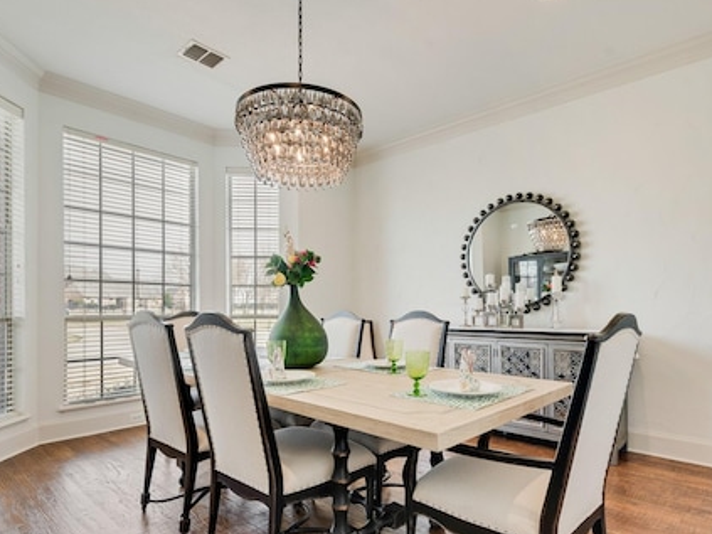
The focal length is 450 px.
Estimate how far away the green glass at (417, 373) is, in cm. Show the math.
Edge pixels: (417, 349), (417, 396)
Physical size ≈ 17.6 cm
Apparent size = 396 - 349 = 47 px
Depth = focal length × physical size / apparent size = 450 × 17.6 / 47 = 168.5 cm
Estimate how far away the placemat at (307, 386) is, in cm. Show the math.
Edge pixels: (265, 389), (341, 382)
Physical size ≈ 31.5 cm
Apparent size = √((341 - 265)² + (389 - 382)²) = 76 px
Depth = focal length × physical size / apparent size = 450 × 31.5 / 76 = 186.5 cm
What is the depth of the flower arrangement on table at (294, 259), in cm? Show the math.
Edge pixels: (303, 249), (278, 287)
Physical size ≈ 23.4 cm
Apparent size = √((303 - 278)² + (287 - 249)²) = 45 px
Depth = focal length × physical size / apparent size = 450 × 23.4 / 45 = 234.0 cm
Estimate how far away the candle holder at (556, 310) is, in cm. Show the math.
Edge pixels: (556, 293), (556, 328)
Physical size ≈ 27.7 cm
Apparent size = 328 - 293 = 35 px
Depth = focal length × physical size / apparent size = 450 × 27.7 / 35 = 356.1 cm
